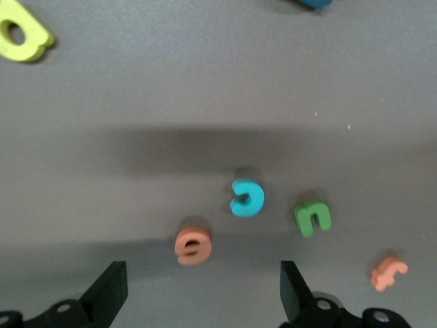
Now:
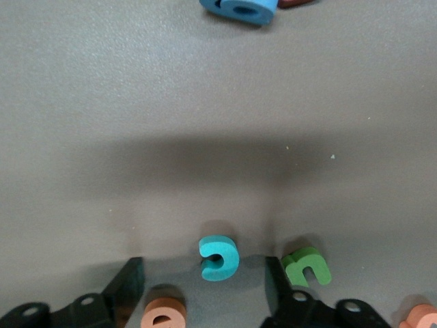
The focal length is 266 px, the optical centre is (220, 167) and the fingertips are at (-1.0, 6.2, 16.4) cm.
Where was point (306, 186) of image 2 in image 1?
[324, 149]
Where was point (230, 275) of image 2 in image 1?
[255, 212]
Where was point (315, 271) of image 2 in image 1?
[320, 218]
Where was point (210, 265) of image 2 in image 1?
[239, 202]
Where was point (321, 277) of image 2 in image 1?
[323, 223]
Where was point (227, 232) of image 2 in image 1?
[256, 176]
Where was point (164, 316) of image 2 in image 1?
[195, 241]
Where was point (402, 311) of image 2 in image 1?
[376, 260]
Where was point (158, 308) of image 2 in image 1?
[190, 233]
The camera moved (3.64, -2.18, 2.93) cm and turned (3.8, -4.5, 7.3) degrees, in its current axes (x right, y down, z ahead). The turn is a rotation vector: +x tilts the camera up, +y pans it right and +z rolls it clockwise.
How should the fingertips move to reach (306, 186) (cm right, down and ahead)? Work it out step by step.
In image 1: (324, 149)
Lens distortion: small
With the camera's turn undone = (324, 149) rotated by (-3.8, 4.5, -7.3) degrees = (346, 152)
Parallax in x = 346 - 306 = 40 px
Pixels from centre = 346 - 220 = 126 px
Depth = (focal length · move right - pixels from centre · move ahead) / parallax = (266 · 3.64 - 126 · 2.93) / 40 = (968.24 - 369.18) / 40 = 599.06 / 40 = 15.0 cm
Right of the camera = (x - centre x) · depth / focal length = (306 - 220) · 15.0 / 266 = 4.8 cm
Down from the camera = (y - centre y) · depth / focal length = (186 - 167) · 15.0 / 266 = 1.1 cm
From the fingertips = (right, down, depth) - fingertips = (4.8, 1.1, 15.0) - (-1.0, 6.2, 16.4) = (5.8, -5.1, -1.4) cm
Is that point where the fingertips would close? no
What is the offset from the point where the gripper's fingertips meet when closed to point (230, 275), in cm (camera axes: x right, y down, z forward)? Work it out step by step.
In image 1: (255, 212)
Lens distortion: small
With the camera's turn undone = (255, 212) rotated by (-3.8, 4.5, -7.3) degrees = (284, 225)
Parallax in x = 284 - 230 = 54 px
Pixels from centre = 284 - 220 = 64 px
Depth = (focal length · move right - pixels from centre · move ahead) / parallax = (266 · 3.64 - 64 · 2.93) / 54 = (968.24 - 187.52) / 54 = 780.72 / 54 = 14.5 cm
Right of the camera = (x - centre x) · depth / focal length = (230 - 220) · 14.5 / 266 = 0.5 cm
Down from the camera = (y - centre y) · depth / focal length = (275 - 167) · 14.5 / 266 = 5.9 cm
From the fingertips = (right, down, depth) - fingertips = (0.5, 5.9, 14.5) - (-1.0, 6.2, 16.4) = (1.5, -0.3, -1.9) cm
Is that point where the fingertips would close? yes
